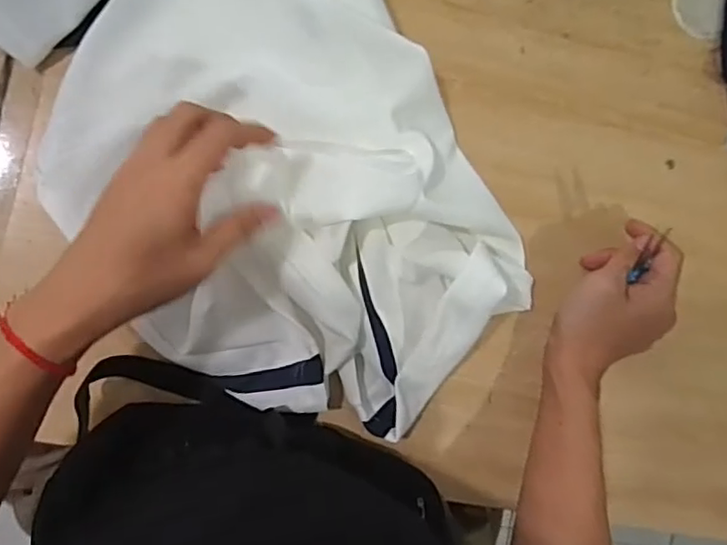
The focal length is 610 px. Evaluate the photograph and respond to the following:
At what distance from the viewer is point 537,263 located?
571 millimetres

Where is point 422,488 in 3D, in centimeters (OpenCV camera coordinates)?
(4.7, 17.5, 52.6)

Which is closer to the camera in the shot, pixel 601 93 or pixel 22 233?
pixel 22 233

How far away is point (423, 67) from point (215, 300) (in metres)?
0.247

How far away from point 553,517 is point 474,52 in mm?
390

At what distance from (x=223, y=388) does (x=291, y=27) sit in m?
0.297

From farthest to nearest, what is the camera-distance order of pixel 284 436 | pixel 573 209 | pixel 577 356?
1. pixel 573 209
2. pixel 577 356
3. pixel 284 436

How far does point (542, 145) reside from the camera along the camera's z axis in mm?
568

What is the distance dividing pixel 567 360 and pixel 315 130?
27.8cm

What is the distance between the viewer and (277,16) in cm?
45.4

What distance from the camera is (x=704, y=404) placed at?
637mm

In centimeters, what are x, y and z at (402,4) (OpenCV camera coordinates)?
(3.6, -24.5, 54.1)

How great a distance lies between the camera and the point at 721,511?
0.643 meters

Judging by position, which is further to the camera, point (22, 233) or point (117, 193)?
point (22, 233)

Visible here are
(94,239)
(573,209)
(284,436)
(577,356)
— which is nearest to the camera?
(94,239)

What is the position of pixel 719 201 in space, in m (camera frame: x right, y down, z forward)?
(0.349, -0.072, 0.617)

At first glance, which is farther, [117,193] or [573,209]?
[573,209]

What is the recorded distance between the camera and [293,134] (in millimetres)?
486

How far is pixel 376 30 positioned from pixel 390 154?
3.84 inches

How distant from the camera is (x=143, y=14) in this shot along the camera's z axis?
1.459ft

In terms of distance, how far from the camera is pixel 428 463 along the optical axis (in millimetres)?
559

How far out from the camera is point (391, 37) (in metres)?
0.468

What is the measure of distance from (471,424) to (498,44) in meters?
0.346
